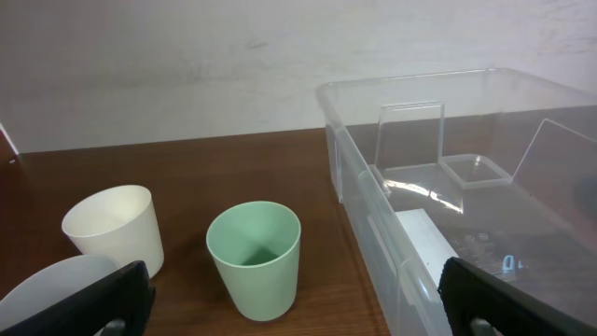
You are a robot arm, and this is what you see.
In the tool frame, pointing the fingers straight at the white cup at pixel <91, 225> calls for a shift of 21.0 centimeters left and 11.3 centimeters down.
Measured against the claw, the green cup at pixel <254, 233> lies left.
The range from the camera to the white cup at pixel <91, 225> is 30.4 centimeters.
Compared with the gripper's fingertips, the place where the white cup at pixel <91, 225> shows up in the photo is higher.
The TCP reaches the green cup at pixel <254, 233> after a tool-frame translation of 4.3 centimeters left, 11.2 centimeters down and 16.3 centimeters forward.
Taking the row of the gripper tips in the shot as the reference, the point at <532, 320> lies below it.
